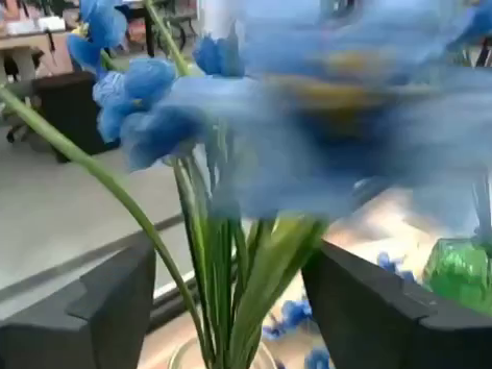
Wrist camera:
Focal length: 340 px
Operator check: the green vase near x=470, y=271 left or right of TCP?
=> Right.
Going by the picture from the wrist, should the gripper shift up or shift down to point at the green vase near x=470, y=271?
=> Down.
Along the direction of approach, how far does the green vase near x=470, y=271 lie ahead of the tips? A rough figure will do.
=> 165 mm.
